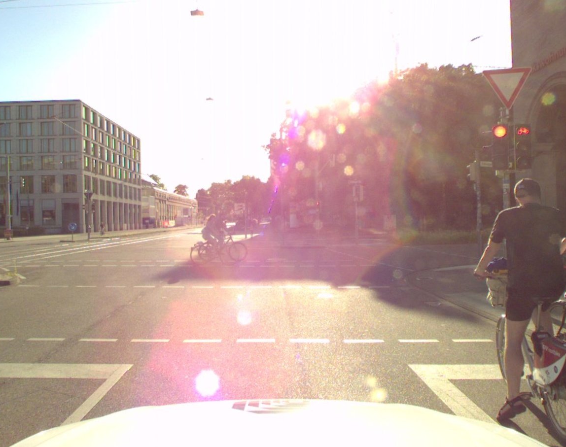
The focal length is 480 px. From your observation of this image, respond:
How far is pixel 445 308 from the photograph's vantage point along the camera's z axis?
28.4ft

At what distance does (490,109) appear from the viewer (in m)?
42.9

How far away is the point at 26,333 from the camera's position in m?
6.55

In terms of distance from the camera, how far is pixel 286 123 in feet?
168

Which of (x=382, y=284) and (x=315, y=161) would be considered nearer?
(x=382, y=284)

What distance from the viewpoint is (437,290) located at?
10679 millimetres

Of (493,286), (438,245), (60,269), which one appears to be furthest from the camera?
(438,245)

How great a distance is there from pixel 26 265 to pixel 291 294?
1126 cm

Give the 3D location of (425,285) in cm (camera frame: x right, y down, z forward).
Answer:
(334, 144, 1148)

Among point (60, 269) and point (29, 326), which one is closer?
point (29, 326)

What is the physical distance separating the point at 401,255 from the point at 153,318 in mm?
13968

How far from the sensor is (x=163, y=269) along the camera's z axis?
49.4ft

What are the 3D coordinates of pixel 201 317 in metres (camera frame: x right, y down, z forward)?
(-1.34, 1.51, 7.75)

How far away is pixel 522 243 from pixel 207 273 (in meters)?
11.0

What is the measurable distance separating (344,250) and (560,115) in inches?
420

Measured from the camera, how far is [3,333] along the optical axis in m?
6.57

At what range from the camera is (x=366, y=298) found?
9700 mm

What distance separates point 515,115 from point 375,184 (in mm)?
29765

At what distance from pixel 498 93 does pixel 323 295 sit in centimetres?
503

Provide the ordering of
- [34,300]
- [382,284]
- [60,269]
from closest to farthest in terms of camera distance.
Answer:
[34,300]
[382,284]
[60,269]

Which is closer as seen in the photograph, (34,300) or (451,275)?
(34,300)

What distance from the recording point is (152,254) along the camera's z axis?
857 inches

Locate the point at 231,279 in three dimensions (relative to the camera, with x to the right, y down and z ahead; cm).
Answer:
(-141, 148, 1272)
